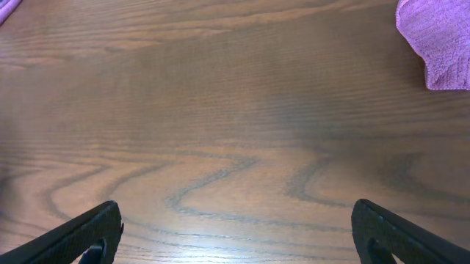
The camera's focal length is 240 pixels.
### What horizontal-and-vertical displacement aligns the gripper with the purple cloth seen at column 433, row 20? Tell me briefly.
0.206 metres to the right and 0.074 metres up, then it's aligned.

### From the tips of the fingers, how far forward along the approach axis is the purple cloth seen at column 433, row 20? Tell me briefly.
0.199 metres in the pointing direction.

